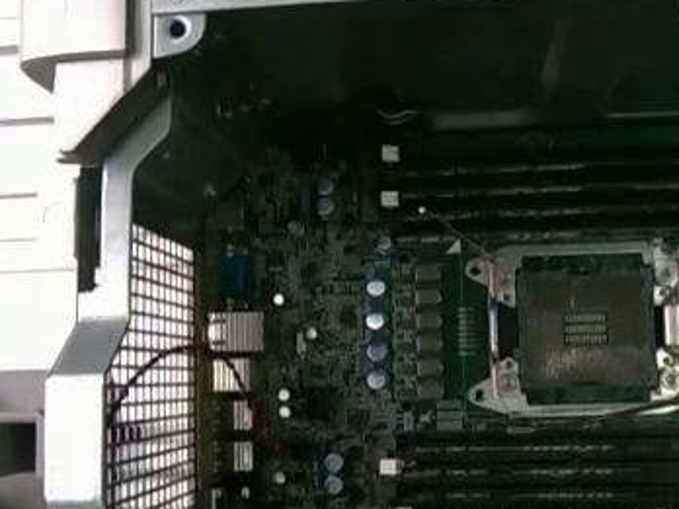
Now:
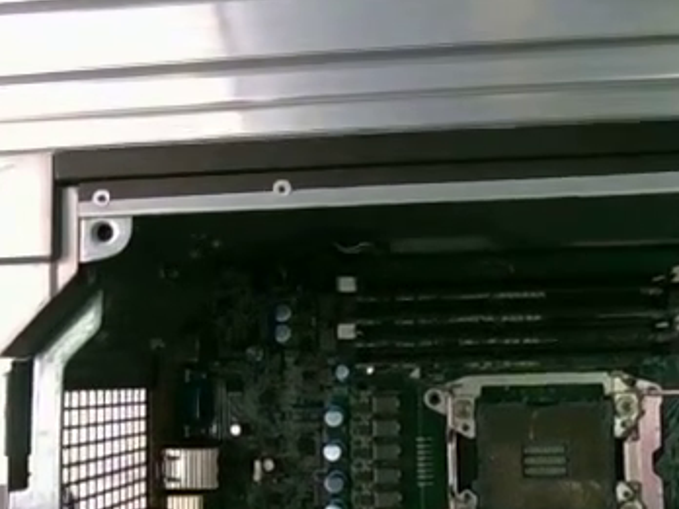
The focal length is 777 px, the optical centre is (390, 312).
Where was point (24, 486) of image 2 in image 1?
[93, 287]
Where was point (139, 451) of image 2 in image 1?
[187, 309]
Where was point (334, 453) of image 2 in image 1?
[377, 322]
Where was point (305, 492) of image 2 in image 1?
[347, 363]
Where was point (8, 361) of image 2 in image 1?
[77, 167]
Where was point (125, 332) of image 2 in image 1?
[184, 164]
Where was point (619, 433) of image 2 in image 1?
[658, 301]
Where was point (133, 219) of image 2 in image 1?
[206, 15]
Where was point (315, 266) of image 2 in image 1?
[356, 142]
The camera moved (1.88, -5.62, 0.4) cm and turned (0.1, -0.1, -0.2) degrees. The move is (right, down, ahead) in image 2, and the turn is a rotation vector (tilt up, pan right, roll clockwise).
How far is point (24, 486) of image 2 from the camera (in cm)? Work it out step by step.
Same point in image 1: (93, 287)
Lens distortion: small
Corrected for the turn = (93, 287) rotated by (-0.1, 0.1, 0.2) degrees = (95, 287)
Disparity in y = 287 - 486 = -199 px
Pixels from centre = 287 - 312 = -25 px
Depth = (focal length × move down - pixels from centre × move ahead) / disparity = (777 × (-5.62) - (-25) × 0.4) / (-199) = (-4366.74 - (-10)) / (-199) = -4356.74 / (-199) = 21.9 cm
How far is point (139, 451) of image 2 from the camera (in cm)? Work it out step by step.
Same point in image 1: (187, 309)
Lens distortion: small
Corrected for the turn = (187, 309) rotated by (-0.1, 0.1, 0.2) degrees = (188, 310)
Disparity in y = 310 - 451 = -141 px
Pixels from centre = 310 - 312 = -2 px
Depth = (focal length × move down - pixels from centre × move ahead) / disparity = (777 × (-5.62) - (-2) × 0.4) / (-141) = (-4366.74 - (-0.8)) / (-141) = -4365.94 / (-141) = 31.0 cm
